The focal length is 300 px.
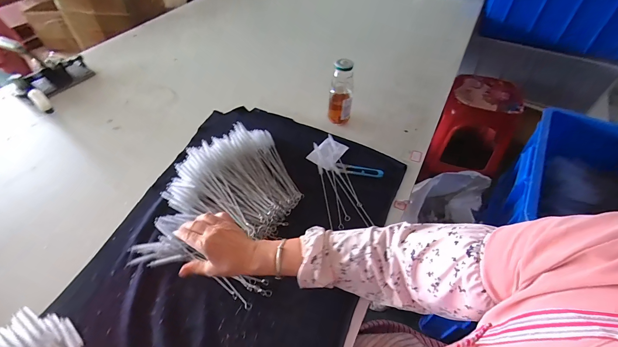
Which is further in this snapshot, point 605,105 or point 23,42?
point 23,42

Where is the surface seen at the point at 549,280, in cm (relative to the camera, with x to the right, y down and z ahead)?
(17.9, 7.9, 22.1)

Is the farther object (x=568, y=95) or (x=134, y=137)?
(x=568, y=95)

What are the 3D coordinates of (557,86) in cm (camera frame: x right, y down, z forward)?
(97.3, -34.1, 115.8)

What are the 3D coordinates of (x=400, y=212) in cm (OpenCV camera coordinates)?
(18.7, 8.1, 60.7)

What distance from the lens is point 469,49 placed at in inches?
45.19

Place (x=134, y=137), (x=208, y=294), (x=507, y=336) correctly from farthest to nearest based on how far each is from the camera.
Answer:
(x=134, y=137) > (x=208, y=294) > (x=507, y=336)

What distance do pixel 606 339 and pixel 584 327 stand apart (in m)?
0.014

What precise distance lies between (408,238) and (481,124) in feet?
3.348

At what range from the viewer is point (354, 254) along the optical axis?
1.325 ft

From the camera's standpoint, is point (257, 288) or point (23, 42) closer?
point (257, 288)

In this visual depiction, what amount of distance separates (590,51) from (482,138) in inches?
19.12

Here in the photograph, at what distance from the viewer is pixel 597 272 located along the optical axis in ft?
0.653

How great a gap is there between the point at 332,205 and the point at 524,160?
441 millimetres

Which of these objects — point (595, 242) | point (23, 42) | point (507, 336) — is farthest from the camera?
point (23, 42)

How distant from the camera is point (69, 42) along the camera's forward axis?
157.9 centimetres

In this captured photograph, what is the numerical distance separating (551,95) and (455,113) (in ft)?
1.302

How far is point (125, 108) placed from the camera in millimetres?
822

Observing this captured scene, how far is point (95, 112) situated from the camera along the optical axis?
32.85 inches

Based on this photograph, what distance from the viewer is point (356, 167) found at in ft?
2.189

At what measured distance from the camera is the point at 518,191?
0.612 meters

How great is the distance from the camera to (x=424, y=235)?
0.362m

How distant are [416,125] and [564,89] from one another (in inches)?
33.46
